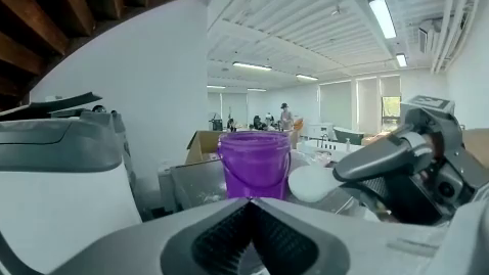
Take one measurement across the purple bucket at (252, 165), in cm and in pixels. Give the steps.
True size ≈ 13.9 cm
Edge pixels: (222, 163), (289, 165)
Apparent size = √((289 - 222)² + (165 - 163)²) = 67 px
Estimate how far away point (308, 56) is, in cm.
354.9
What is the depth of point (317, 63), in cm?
409.7
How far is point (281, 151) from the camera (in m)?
0.29
